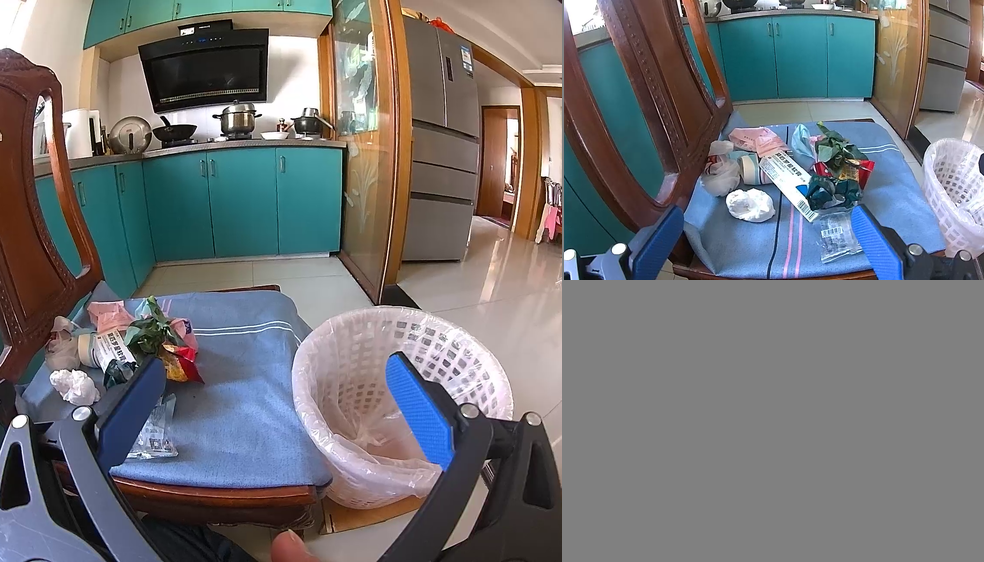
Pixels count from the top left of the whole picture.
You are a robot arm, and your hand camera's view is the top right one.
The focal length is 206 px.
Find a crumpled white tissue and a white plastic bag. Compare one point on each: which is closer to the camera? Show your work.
Crumpled white tissue: pixel (750, 205), depth ≈ 29.6 cm
White plastic bag: pixel (719, 173), depth ≈ 34.1 cm
Compare the depths: 29.6 < 34.1
Closer: crumpled white tissue
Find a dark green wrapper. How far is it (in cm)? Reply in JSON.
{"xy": [833, 193], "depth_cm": 25.9}
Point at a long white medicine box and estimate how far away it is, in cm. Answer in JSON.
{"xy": [788, 185], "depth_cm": 31.9}
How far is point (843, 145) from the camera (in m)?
0.309
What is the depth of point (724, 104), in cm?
48.2
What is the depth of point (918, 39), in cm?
81.1
